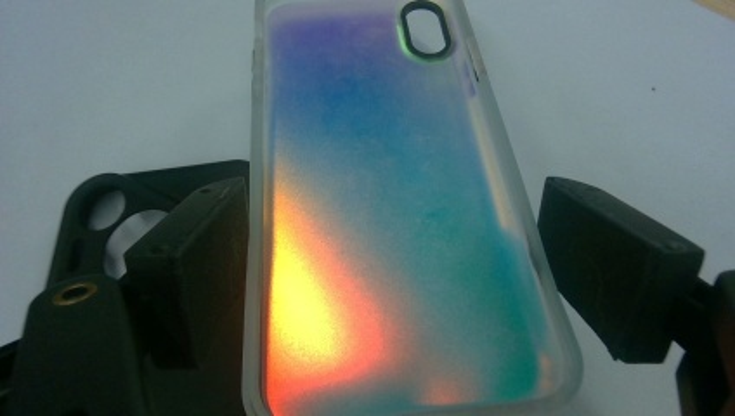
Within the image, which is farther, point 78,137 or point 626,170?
point 78,137

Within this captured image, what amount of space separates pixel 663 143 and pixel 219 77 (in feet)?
0.611

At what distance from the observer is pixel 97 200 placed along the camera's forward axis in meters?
0.144

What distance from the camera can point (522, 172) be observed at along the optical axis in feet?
0.463

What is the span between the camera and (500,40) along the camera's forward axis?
0.548 ft

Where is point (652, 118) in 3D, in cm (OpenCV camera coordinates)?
(11.1, -3.5, 14.5)

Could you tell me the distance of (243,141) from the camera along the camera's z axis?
6.23 inches

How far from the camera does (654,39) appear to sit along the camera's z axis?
0.160 meters

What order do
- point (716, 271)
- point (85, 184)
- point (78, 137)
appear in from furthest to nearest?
1. point (78, 137)
2. point (85, 184)
3. point (716, 271)

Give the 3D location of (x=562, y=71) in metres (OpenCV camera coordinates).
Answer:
(0.082, -0.057, 0.157)

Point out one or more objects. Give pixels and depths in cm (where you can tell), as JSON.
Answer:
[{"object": "translucent iridescent phone case", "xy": [390, 217]}, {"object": "black phone case", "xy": [94, 217], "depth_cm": 14.1}]

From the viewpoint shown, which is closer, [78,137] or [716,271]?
[716,271]

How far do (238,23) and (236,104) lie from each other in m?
0.051

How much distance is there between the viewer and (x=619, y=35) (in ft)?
0.532

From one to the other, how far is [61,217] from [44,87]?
8.7 cm

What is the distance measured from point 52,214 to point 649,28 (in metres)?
0.264

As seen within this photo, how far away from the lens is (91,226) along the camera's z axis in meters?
0.139

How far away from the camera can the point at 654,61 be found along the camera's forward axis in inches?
6.11
